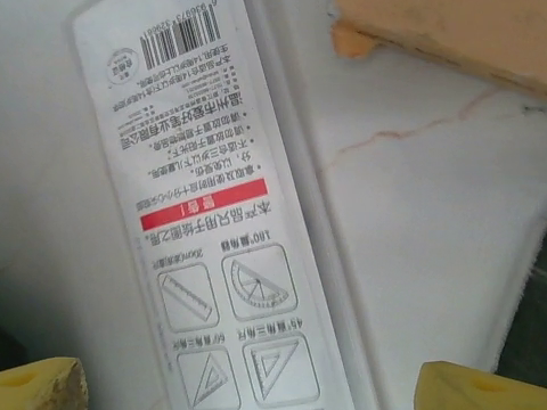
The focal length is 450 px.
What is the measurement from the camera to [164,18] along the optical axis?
17.7 centimetres

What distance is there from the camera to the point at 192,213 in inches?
6.86

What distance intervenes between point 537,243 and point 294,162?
78mm

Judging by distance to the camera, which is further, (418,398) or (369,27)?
(369,27)

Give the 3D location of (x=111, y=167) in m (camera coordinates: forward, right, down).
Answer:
(0.188, -0.070, -0.016)

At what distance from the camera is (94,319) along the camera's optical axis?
0.633 ft

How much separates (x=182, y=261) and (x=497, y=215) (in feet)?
0.370

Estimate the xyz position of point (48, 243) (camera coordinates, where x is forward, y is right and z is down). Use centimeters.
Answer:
(20.0, -10.5, 1.8)

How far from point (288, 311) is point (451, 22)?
0.348 feet

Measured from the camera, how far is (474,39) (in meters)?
0.130

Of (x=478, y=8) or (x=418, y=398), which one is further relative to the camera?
(x=478, y=8)

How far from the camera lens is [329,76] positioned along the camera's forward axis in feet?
0.517

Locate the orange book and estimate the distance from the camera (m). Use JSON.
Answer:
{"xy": [486, 16], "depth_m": 0.128}

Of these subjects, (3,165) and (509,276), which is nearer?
(509,276)

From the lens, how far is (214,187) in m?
0.171

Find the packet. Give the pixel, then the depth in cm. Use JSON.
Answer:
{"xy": [212, 245], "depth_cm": 17.2}

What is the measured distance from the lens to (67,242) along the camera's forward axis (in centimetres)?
19.6

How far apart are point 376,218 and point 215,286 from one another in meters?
0.066

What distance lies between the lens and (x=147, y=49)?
0.181m
